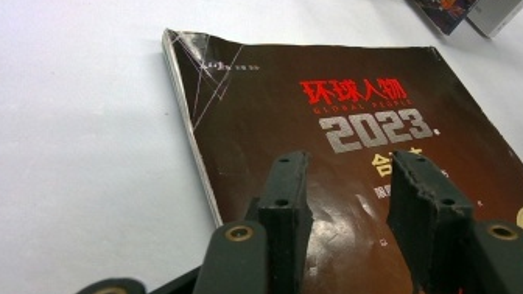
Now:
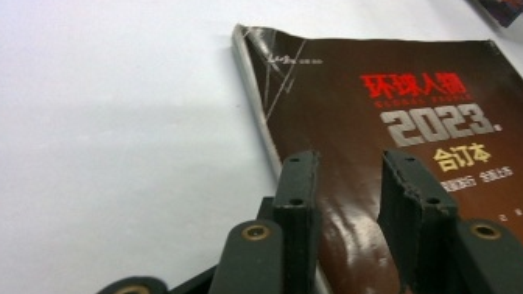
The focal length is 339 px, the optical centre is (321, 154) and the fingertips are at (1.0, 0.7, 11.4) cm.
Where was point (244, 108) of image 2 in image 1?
[173, 116]
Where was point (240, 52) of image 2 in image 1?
[169, 57]
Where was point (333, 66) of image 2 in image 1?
[271, 72]
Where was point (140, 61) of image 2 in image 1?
[56, 67]
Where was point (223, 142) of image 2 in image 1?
[147, 152]
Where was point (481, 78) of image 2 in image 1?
[422, 84]
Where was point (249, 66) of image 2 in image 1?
[177, 72]
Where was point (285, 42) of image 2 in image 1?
[219, 48]
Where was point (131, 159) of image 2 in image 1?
[38, 173]
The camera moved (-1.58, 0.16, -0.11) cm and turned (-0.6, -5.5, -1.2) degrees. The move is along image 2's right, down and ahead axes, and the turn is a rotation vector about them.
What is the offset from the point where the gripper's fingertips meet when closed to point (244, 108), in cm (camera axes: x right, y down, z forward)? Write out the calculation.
In image 1: (173, 116)
Lens distortion: small
With the camera's turn undone = (173, 116) rotated by (0.6, 5.5, 1.2) degrees = (211, 111)
Shift in x = 211 − 244 = -33 px
Pixels from centre = 211 − 321 = -110 px
Depth = (focal length × move right − pixels from centre × move ahead) / shift = (339 × (-1.58) − (-110) × (-0.11)) / (-33) = (-535.62 − 12.1) / (-33) = -547.72 / (-33) = 16.6 cm
Right of the camera = (x − centre x) × depth / focal length = (244 − 321) × 16.6 / 339 = -3.8 cm
Down from the camera = (y − centre y) × depth / focal length = (108 − 154) × 16.6 / 339 = -2.3 cm
From the fingertips = (right, down, depth) − fingertips = (-3.8, -2.3, 16.6) − (1.0, 0.7, 11.4) = (-4.8, -3.0, 5.2) cm
Would closing now pinch that exact spot? no
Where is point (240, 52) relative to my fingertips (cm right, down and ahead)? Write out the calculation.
In image 1: (169, 57)
Lens distortion: small
With the camera's turn undone = (169, 57) rotated by (0.6, 5.5, 1.2) degrees = (208, 54)
Shift in x = 208 − 240 = -32 px
Pixels from centre = 208 − 321 = -113 px
Depth = (focal length × move right − pixels from centre × move ahead) / shift = (339 × (-1.58) − (-113) × (-0.11)) / (-32) = (-535.62 − 12.43) / (-32) = -548.05 / (-32) = 17.1 cm
Right of the camera = (x − centre x) × depth / focal length = (240 − 321) × 17.1 / 339 = -4.1 cm
Down from the camera = (y − centre y) × depth / focal length = (52 − 154) × 17.1 / 339 = -5.1 cm
From the fingertips = (right, down, depth) − fingertips = (-4.1, -5.1, 17.1) − (1.0, 0.7, 11.4) = (-5.1, -5.8, 5.7) cm
Would closing now pinch that exact spot? no
